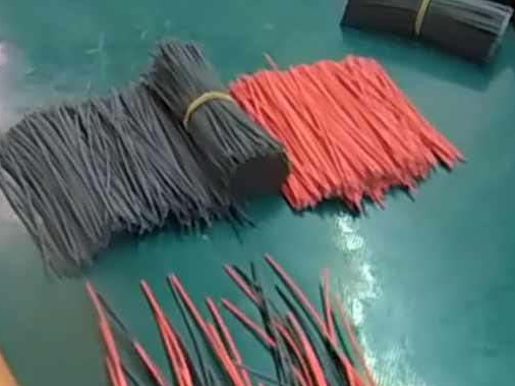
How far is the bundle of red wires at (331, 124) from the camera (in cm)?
43.8
